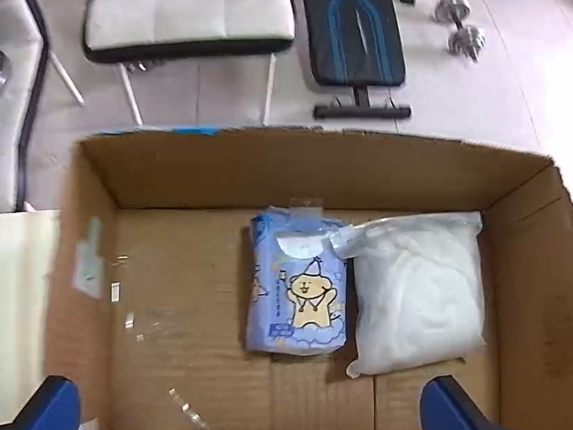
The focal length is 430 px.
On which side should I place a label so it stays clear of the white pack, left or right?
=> left
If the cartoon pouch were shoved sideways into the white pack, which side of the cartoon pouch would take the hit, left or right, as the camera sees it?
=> right
